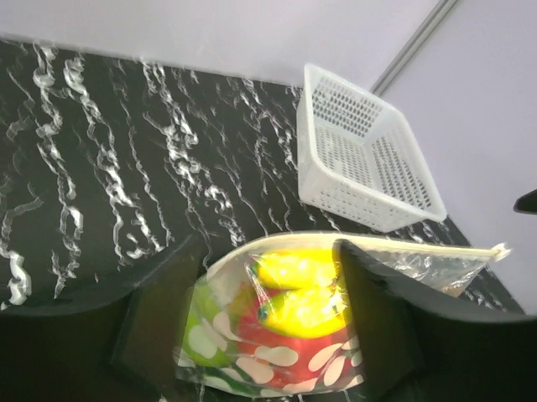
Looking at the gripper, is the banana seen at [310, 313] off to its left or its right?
right
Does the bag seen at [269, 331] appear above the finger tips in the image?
no
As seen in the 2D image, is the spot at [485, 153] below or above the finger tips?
above
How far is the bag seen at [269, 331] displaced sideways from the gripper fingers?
right by 0.2 cm
